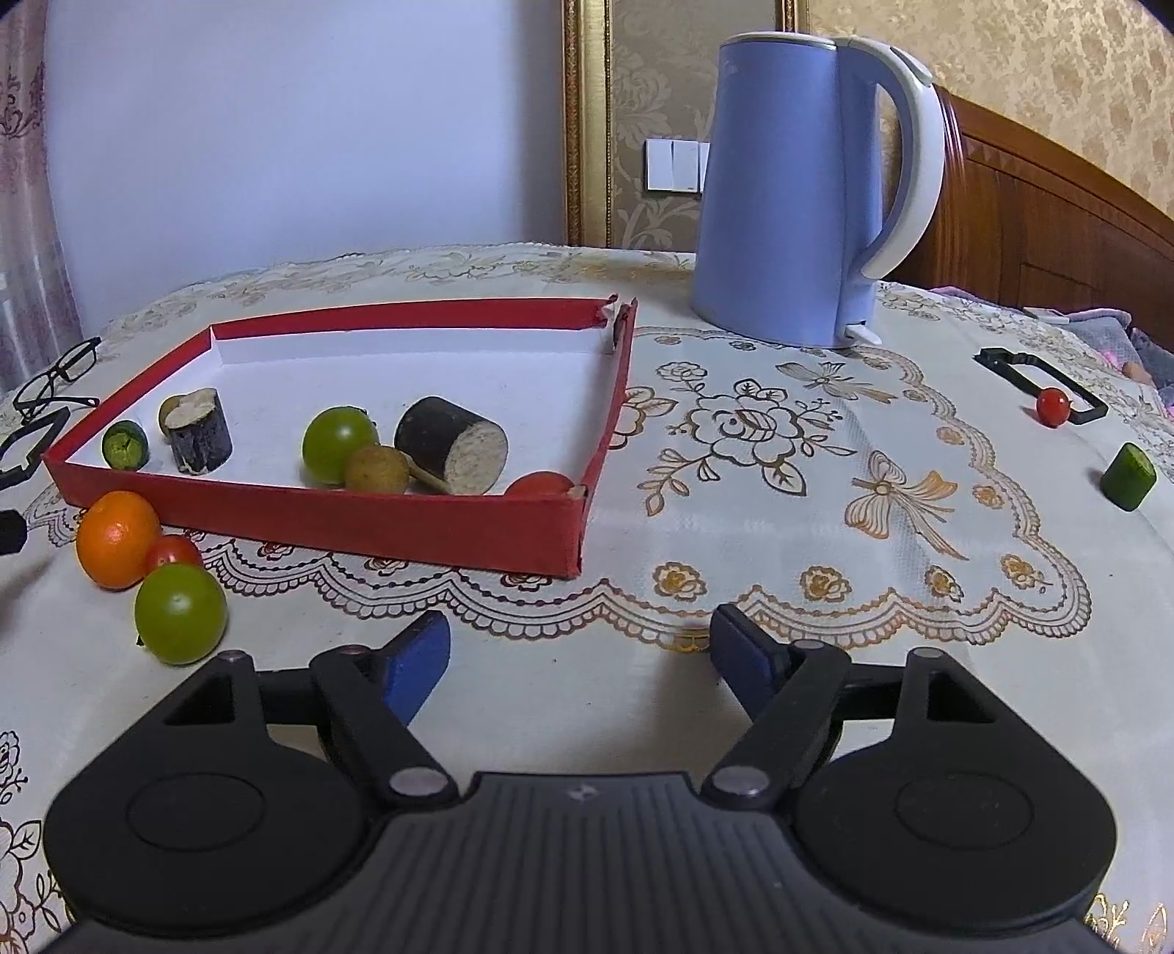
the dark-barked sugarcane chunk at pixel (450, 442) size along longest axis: 4 centimeters
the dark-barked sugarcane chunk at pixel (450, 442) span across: 3 centimeters
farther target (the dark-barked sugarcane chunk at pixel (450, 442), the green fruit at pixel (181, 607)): the dark-barked sugarcane chunk
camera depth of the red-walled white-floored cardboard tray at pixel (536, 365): 31 centimeters
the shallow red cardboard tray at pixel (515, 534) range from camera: 17 centimeters
